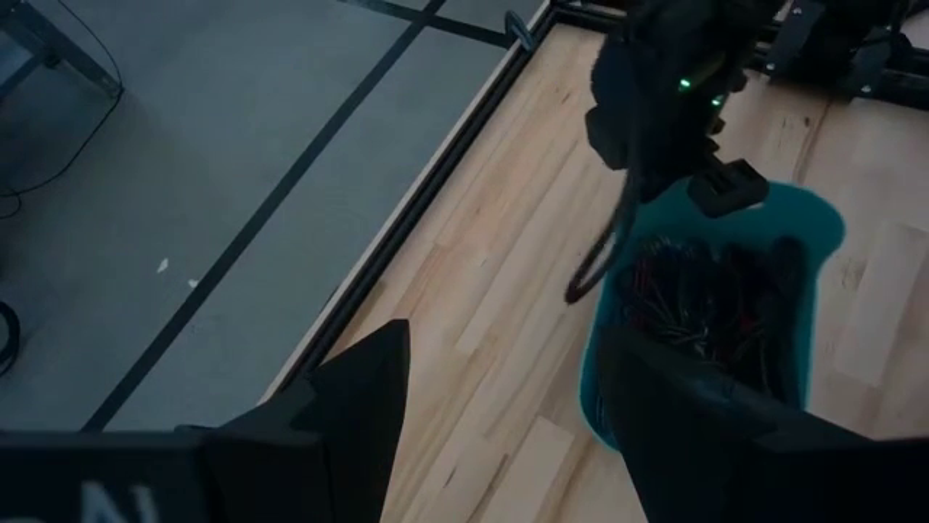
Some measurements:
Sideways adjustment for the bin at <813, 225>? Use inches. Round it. right 11 inches
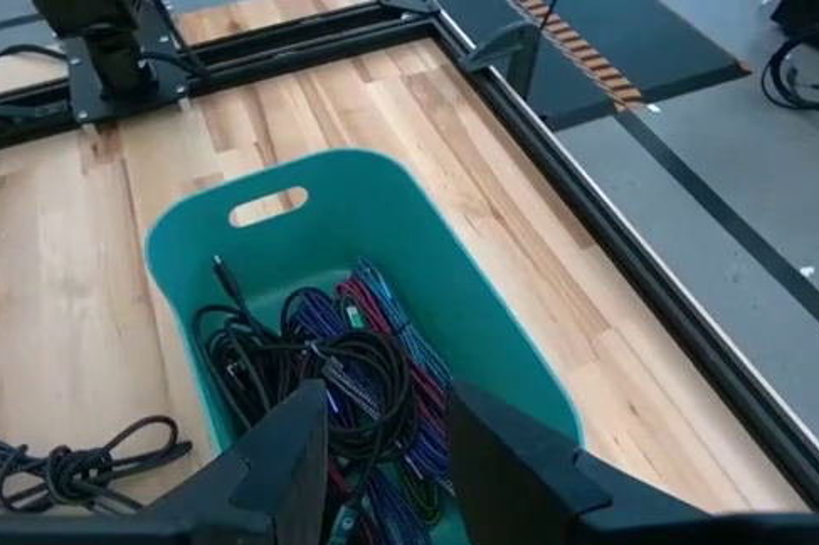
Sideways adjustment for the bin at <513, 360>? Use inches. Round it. right 4 inches
